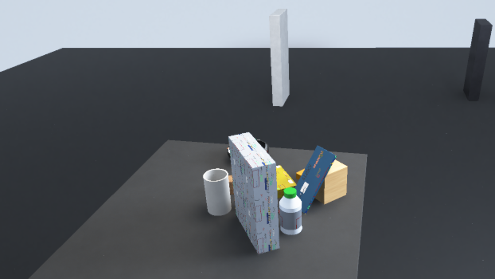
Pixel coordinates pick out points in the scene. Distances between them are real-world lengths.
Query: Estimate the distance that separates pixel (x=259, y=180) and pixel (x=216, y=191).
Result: 22.8cm.
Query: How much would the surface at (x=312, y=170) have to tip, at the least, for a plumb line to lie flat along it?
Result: 36°.
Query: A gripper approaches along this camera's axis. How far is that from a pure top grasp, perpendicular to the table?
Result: 64°.
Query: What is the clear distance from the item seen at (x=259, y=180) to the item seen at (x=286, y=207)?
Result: 2.9cm.
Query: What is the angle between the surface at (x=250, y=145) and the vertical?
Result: 90°.
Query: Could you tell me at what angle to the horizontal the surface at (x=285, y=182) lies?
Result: 0°.
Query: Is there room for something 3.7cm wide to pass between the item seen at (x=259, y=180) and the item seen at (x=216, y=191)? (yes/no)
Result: No.
